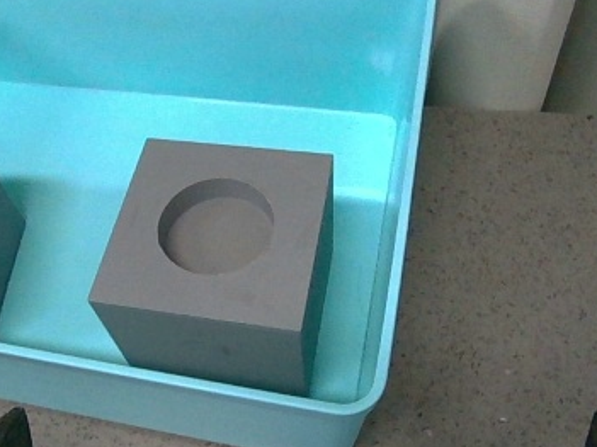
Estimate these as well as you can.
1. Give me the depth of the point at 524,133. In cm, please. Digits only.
42.4
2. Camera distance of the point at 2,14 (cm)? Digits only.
42.3
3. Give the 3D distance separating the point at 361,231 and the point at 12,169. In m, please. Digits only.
0.226
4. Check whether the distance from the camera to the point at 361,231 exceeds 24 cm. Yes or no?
Yes.
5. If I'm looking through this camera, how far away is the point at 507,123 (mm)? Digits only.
429
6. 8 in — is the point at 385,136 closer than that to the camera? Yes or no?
No.
